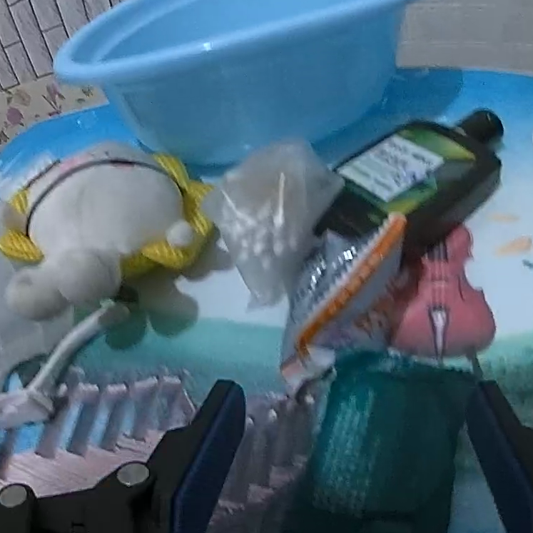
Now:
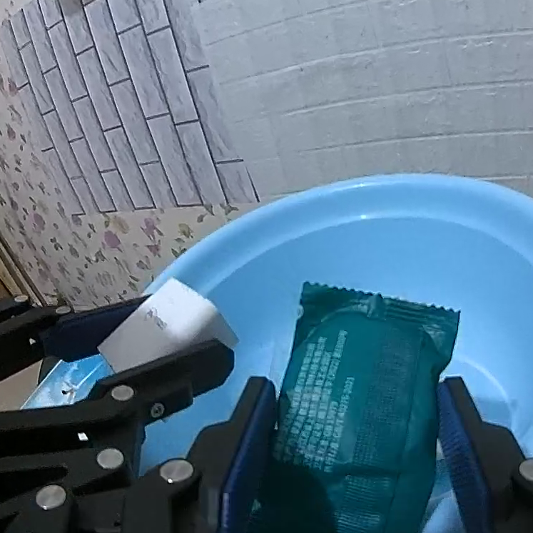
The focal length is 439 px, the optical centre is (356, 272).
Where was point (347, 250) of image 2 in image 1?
[241, 6]
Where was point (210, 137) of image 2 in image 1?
out of view
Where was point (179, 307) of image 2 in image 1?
moved
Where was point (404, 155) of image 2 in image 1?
out of view
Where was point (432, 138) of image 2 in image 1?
out of view
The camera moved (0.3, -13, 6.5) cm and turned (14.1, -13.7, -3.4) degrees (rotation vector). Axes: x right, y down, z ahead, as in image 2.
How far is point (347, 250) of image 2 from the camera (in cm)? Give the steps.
Same point in image 1: (241, 6)
Lens distortion: too large to triangulate
Depth ~ 31.0 cm
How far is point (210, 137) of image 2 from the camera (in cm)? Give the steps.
Same point in image 1: out of view, so can't triangulate
Depth ~ 75.6 cm
